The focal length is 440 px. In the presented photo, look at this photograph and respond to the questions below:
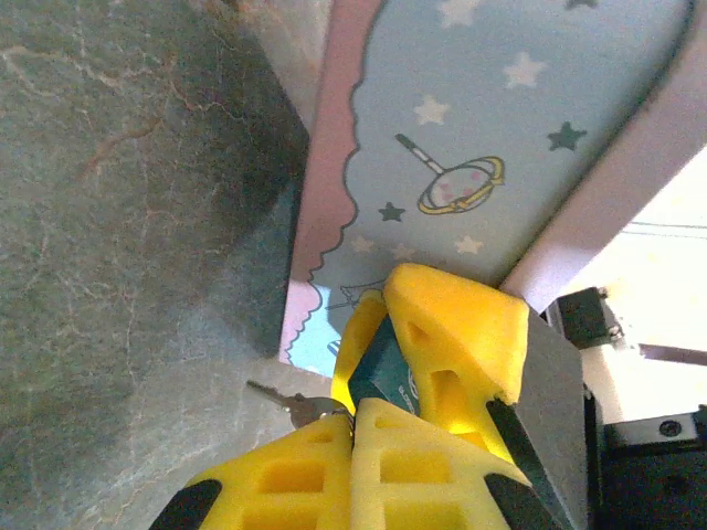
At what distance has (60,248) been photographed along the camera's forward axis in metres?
0.087

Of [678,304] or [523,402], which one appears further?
[678,304]

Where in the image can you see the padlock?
(386, 362)

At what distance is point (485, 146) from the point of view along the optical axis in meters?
0.096

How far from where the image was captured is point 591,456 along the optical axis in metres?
0.124

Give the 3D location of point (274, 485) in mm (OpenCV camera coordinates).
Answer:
(-12, 35, 69)

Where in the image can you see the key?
[284, 401]

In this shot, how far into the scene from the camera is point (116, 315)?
103mm

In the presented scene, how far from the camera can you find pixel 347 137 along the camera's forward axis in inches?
4.08

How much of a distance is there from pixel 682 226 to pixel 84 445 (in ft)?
2.940

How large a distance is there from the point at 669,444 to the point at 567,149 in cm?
9.4

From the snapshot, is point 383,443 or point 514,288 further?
point 514,288

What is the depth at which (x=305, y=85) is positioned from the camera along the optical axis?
0.197 metres

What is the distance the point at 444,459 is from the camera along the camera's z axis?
0.216 feet

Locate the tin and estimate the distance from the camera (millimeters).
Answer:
(486, 133), 94 millimeters

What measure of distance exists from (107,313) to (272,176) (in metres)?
0.092

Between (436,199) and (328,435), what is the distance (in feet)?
0.199

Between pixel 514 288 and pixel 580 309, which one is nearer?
pixel 514 288

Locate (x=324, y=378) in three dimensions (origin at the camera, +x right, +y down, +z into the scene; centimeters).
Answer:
(-1.5, 7.0, 27.2)

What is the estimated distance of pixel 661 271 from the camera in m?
0.737
